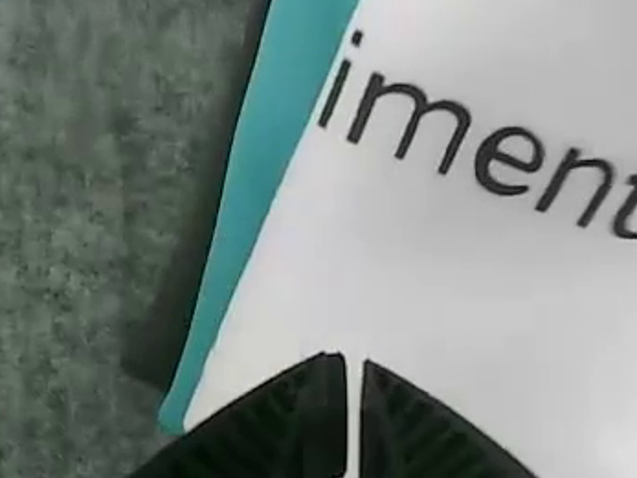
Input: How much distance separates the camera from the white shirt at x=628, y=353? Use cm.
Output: 19.7cm
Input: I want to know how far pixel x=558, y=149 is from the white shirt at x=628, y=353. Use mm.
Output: 54mm
